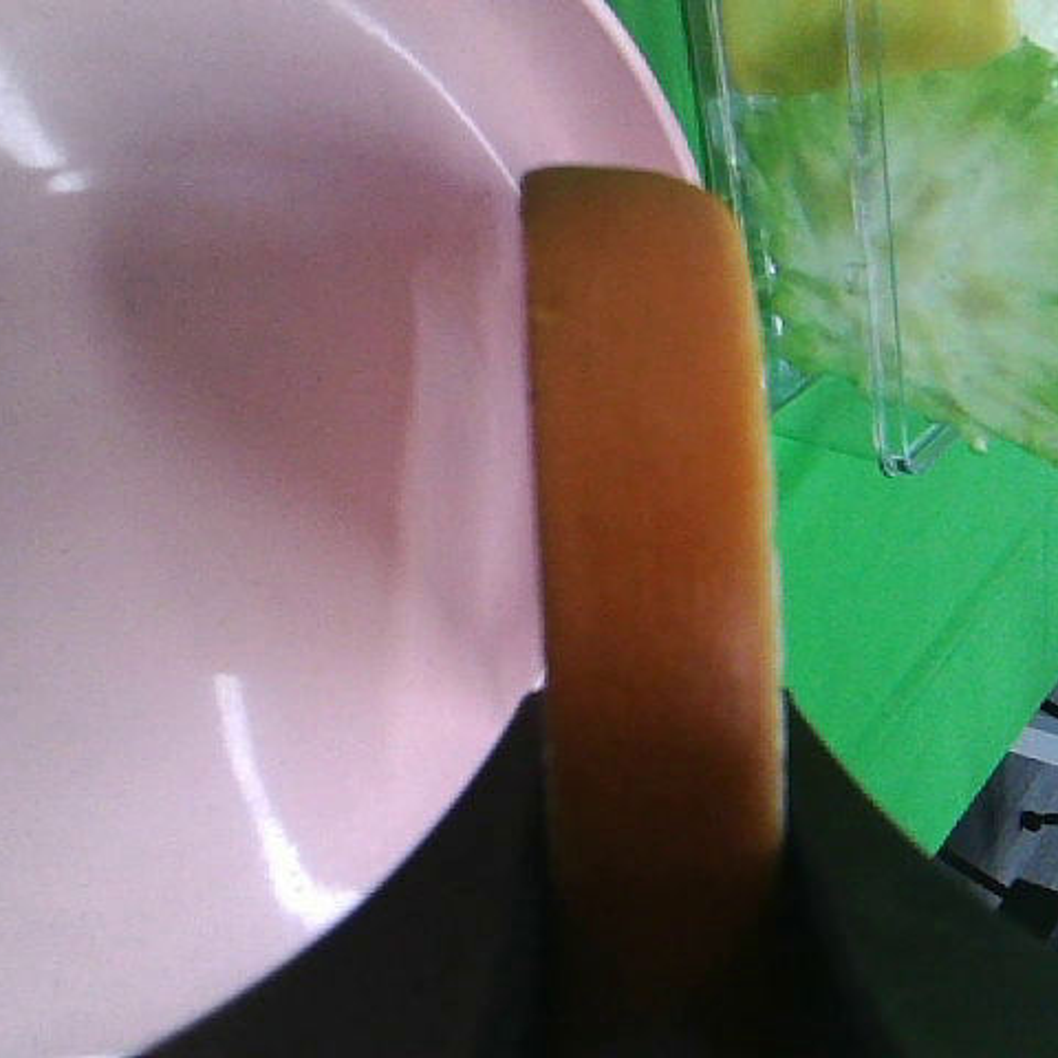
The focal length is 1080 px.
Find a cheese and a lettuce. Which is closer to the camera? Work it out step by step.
Cheese: pixel (664, 770), depth: about 7.6 cm
Lettuce: pixel (1028, 236), depth: about 22.0 cm
Compare the depths: 7.6 < 22.0
Answer: cheese
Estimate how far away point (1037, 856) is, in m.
2.974
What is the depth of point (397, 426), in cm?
19.8
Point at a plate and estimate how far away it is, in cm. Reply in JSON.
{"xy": [243, 605], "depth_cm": 17.9}
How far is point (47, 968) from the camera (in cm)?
16.0
